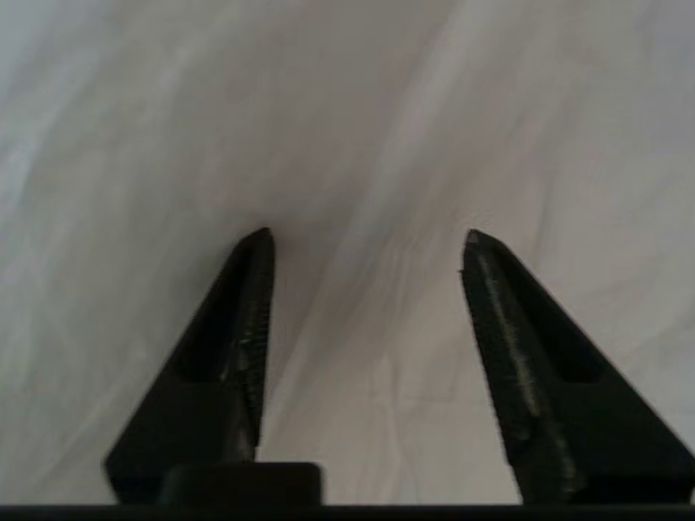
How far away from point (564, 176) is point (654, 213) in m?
0.042

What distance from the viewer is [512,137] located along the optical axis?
0.232 meters

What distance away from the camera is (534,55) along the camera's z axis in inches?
9.14

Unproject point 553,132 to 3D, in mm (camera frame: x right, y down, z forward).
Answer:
(100, -62, 227)

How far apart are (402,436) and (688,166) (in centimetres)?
18.5

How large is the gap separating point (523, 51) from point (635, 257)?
0.375 ft

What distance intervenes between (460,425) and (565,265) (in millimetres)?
93

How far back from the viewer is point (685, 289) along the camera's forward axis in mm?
208

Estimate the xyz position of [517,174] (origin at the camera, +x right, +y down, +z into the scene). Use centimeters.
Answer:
(8.3, -4.2, 23.0)

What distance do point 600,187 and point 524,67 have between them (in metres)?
0.070

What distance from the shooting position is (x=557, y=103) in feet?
0.748

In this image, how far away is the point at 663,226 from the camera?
212mm

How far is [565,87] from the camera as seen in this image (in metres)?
0.227

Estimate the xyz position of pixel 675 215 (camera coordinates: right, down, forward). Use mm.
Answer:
(147, -20, 211)

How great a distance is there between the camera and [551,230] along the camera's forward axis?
225 millimetres

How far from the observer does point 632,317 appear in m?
0.213

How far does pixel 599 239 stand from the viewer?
219 millimetres

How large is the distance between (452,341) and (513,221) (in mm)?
66
